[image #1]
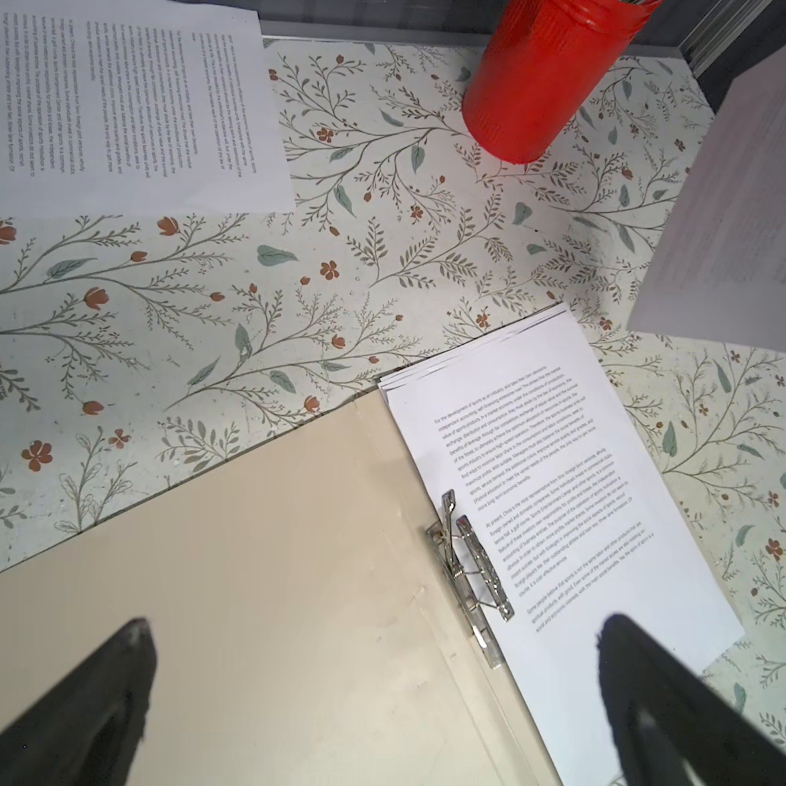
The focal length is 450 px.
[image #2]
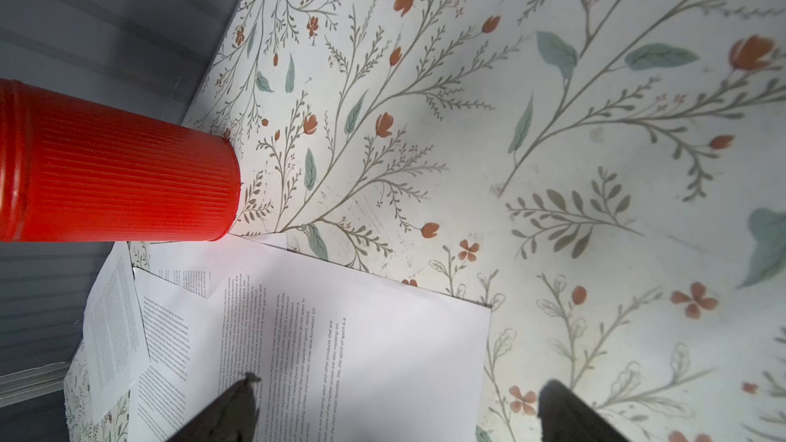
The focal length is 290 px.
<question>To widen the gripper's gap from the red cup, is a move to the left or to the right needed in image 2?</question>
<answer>Right.</answer>
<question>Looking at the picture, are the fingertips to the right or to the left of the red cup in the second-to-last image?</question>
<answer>Left.</answer>
